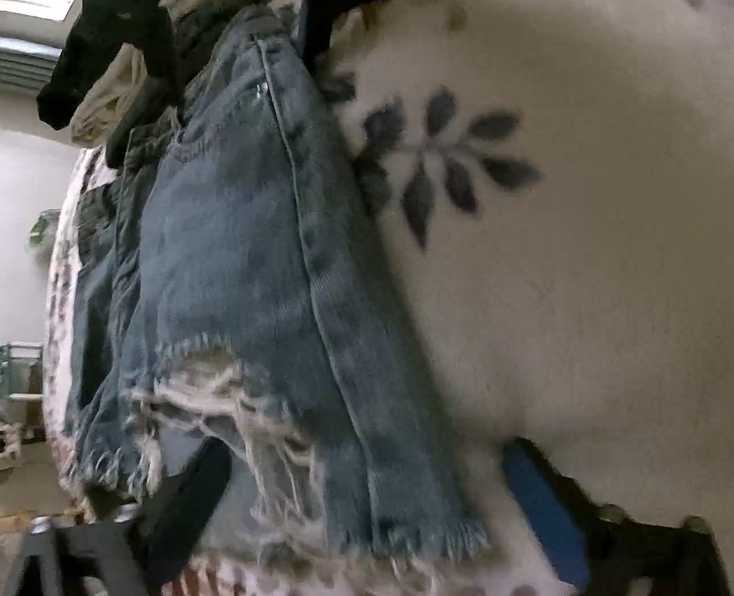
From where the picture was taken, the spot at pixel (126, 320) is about 20.8 cm away.
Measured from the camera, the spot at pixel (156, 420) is 15.9 cm away.
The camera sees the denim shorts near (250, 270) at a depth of 12.6 cm.
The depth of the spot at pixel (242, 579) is 11.2 cm.
